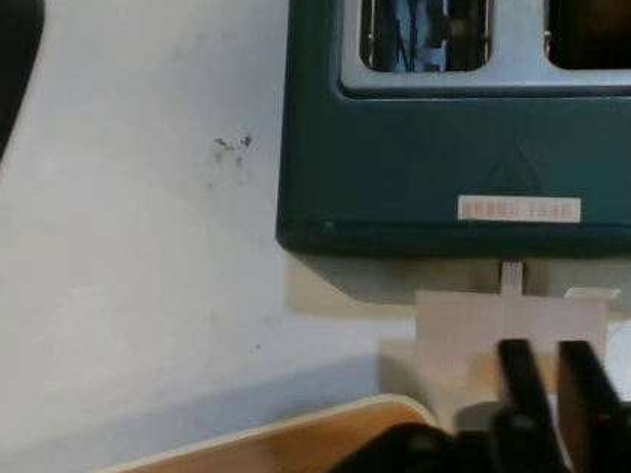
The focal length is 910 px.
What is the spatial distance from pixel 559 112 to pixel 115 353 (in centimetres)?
25.1

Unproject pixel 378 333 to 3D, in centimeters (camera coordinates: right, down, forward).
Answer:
(2.7, 4.2, 38.7)

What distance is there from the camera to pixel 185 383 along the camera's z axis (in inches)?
15.82

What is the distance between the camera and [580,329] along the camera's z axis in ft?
0.76

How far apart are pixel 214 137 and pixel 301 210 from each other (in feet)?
0.62

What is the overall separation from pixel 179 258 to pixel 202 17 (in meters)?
0.11

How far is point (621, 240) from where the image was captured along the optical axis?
0.725 ft

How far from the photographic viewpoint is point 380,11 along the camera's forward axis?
0.27 m

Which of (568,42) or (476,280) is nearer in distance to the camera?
(476,280)

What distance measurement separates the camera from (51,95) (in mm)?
439

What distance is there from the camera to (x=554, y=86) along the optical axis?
0.23 metres

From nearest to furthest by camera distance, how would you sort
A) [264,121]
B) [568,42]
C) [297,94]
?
[297,94] → [568,42] → [264,121]

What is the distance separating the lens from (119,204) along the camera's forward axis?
1.386 feet

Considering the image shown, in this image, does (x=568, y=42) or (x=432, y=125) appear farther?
(x=568, y=42)

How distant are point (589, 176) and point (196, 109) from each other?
0.24 m

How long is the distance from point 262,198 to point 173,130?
0.176 feet

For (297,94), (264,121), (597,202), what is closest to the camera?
(597,202)

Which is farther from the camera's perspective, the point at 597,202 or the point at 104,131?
the point at 104,131

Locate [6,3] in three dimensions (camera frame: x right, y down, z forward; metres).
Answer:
(-0.135, -0.102, 0.415)

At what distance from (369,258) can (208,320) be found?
176mm

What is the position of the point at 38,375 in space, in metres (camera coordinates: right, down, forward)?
(-0.122, 0.062, 0.417)

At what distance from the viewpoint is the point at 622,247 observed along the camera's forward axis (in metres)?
0.22

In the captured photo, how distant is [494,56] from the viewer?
23.2 cm
